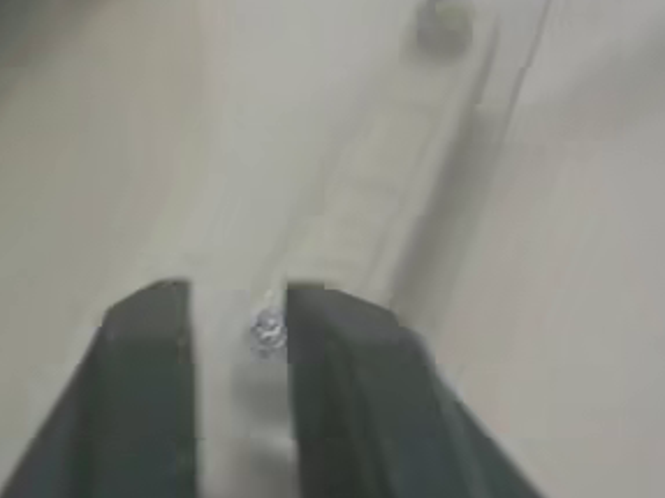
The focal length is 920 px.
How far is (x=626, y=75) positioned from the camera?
0.23 metres

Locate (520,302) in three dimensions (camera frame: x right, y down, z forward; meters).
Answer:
(0.033, 0.010, 0.173)

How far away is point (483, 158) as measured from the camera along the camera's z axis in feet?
0.67

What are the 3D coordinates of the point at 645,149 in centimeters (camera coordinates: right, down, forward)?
(6.6, -2.1, 21.0)

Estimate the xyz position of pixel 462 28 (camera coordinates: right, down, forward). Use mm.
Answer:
(31, -54, 232)

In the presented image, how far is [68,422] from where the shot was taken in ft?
0.23

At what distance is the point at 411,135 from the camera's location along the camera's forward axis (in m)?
0.19

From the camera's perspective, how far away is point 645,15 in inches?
9.75

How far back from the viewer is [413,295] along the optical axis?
0.17 metres

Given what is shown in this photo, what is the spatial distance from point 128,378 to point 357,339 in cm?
2.0

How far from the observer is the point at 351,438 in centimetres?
7.1

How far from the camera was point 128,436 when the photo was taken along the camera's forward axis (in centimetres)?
6.6

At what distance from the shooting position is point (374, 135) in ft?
0.62
